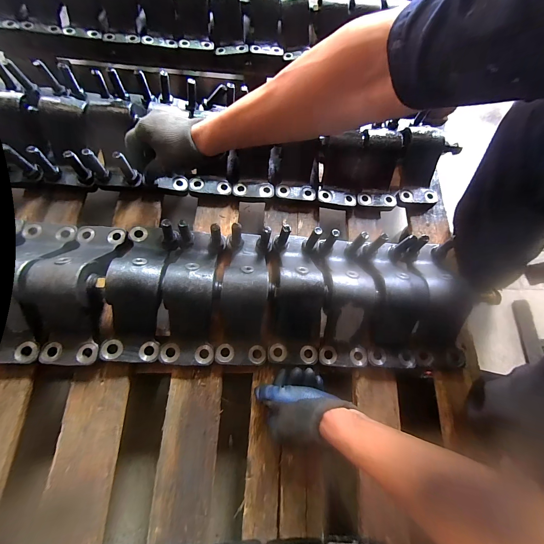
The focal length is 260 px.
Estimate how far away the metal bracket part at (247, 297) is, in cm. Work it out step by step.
Endpoints: (253, 234), (248, 364)
Actual size ≈ 20.7 cm
Size in pixels = √((253 - 248)² + (364 - 234)²) = 130 px
Depth = focal length · actual size / size in pixels = 260 · 20.7 / 130 = 41.4 cm
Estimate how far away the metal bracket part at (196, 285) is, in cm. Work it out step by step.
Endpoints: (196, 231), (184, 364)
Actual size ≈ 20.9 cm
Size in pixels = √((196 - 184)² + (364 - 231)²) = 134 px
Depth = focal length · actual size / size in pixels = 260 · 20.9 / 134 = 40.6 cm
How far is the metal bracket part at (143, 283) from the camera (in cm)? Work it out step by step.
Endpoints: (162, 221), (137, 362)
Actual size ≈ 21.5 cm
Size in pixels = √((162 - 137)² + (362 - 221)²) = 143 px
Depth = focal length · actual size / size in pixels = 260 · 21.5 / 143 = 39.1 cm
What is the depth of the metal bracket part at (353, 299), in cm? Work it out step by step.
Endpoints: (359, 234), (363, 366)
Actual size ≈ 21.9 cm
Size in pixels = √((363 - 359)² + (366 - 234)²) = 132 px
Depth = focal length · actual size / size in pixels = 260 · 21.9 / 132 = 43.1 cm
